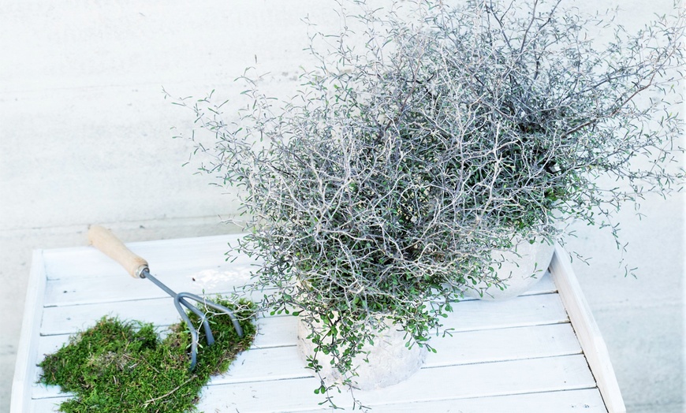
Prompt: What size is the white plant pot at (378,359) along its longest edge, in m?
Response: ~0.14 metres

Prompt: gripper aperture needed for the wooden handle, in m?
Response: ~0.02 metres

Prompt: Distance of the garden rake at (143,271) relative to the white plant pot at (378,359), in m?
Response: ~0.31 metres

